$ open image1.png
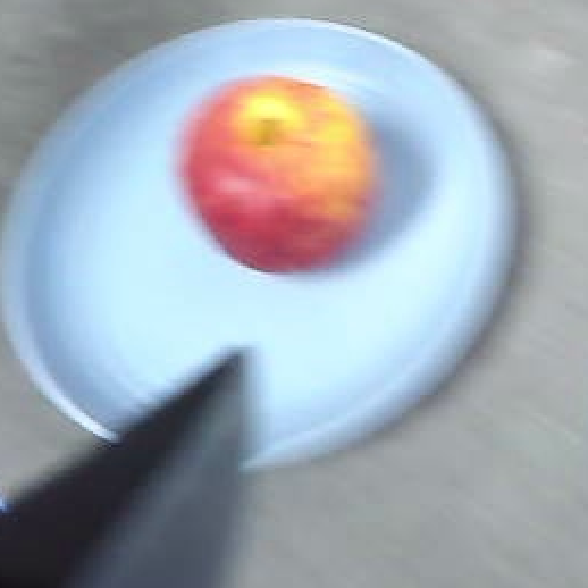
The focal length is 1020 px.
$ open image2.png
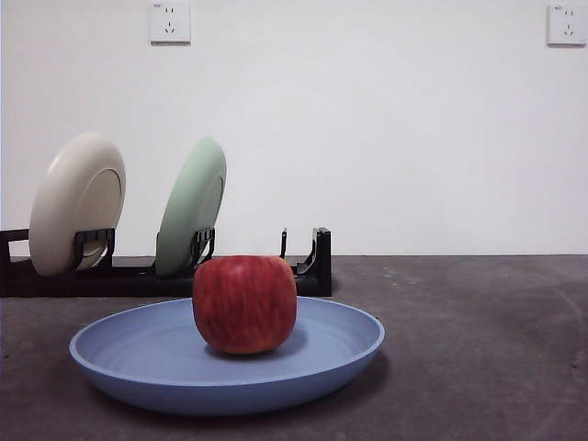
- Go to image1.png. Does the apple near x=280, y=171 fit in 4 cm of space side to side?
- No
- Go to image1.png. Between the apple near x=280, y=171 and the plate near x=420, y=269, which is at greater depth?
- The plate is further.
